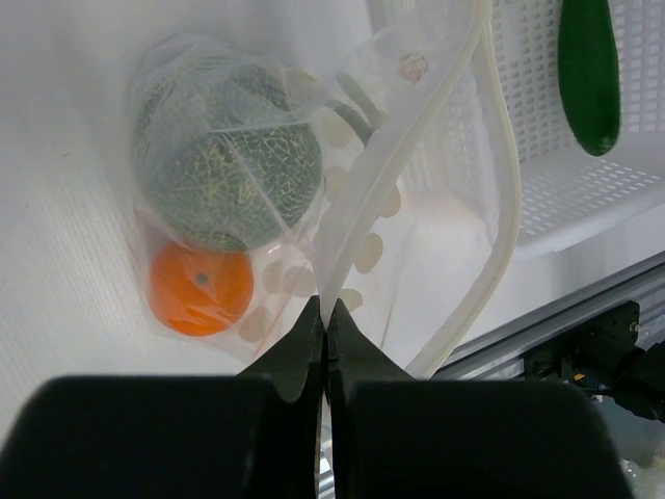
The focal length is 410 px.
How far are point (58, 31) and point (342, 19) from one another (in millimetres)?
204

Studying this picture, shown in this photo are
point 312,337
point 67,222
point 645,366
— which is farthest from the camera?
point 645,366

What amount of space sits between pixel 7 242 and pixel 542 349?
55.9 centimetres

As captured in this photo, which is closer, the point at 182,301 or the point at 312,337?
the point at 312,337

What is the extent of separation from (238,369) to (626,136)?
44.5 cm

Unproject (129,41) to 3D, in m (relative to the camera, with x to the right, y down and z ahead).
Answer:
(-0.143, -0.148, 0.280)

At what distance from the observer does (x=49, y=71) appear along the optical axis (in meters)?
0.268

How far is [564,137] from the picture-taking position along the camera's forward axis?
43.1 cm

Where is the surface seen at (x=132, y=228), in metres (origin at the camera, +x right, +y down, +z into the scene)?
(-0.156, -0.019, 0.312)

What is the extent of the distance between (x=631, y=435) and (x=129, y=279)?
73.1 centimetres

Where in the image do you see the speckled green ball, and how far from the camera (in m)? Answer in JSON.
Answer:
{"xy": [227, 156], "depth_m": 0.263}

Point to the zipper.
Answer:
(369, 198)

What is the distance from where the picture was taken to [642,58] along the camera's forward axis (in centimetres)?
38.2

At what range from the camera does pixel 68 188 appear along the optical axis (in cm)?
28.9

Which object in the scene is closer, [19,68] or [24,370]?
[19,68]

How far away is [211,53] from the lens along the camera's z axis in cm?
29.9

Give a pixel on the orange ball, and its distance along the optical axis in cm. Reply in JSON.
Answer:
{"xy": [201, 289], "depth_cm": 31.2}

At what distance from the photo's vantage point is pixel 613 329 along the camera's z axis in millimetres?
546

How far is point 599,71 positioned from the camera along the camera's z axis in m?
0.374

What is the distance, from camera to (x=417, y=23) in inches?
13.35
